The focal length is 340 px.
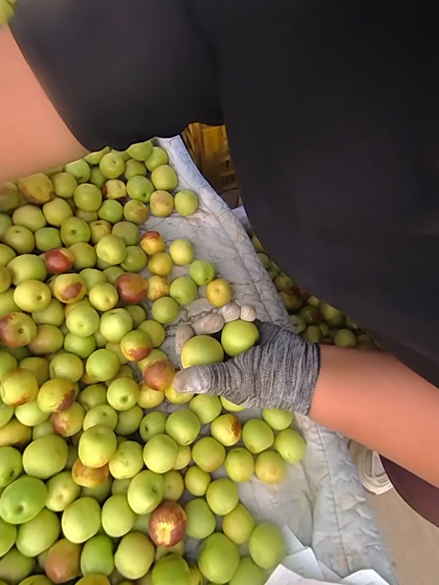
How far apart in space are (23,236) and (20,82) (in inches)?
8.19

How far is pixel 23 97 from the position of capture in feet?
0.89

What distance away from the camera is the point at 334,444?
38.4 cm

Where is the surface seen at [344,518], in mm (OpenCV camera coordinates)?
(130, 235, 352)

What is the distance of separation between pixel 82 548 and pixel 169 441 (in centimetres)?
12.3

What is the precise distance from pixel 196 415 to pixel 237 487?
9.1 cm

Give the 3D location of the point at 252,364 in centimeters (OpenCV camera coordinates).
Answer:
(2.9, 6.4, 29.9)

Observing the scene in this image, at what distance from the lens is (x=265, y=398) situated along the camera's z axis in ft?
0.99

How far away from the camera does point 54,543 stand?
33.2 centimetres

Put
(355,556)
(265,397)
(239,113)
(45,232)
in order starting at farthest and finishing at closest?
(45,232) > (355,556) > (265,397) > (239,113)

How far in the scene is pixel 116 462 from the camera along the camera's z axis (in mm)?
344

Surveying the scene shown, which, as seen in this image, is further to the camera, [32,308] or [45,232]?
[45,232]

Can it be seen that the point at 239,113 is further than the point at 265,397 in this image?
No

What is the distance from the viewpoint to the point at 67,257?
40.9cm

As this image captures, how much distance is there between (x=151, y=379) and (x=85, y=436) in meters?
0.08

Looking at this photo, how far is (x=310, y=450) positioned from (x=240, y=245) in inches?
11.12

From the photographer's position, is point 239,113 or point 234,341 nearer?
point 239,113

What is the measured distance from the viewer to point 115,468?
34.4cm

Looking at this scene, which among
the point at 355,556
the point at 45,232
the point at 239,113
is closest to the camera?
the point at 239,113

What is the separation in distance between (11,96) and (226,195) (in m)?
0.73

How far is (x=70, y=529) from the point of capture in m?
0.32

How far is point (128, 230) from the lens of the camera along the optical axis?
0.48 m

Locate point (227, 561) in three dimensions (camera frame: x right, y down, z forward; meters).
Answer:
(0.008, 0.274, 0.345)
